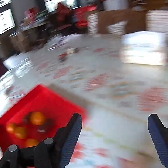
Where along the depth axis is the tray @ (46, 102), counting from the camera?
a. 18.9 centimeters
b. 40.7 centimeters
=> b.
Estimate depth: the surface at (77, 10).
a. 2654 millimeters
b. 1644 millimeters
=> a.
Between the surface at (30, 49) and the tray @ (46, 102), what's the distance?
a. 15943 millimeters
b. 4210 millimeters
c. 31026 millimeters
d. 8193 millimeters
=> b.
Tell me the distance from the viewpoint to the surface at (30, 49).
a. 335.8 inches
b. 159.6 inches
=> b.
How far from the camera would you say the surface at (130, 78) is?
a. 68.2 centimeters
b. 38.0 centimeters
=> b.
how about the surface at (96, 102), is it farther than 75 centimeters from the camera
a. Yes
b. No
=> b.
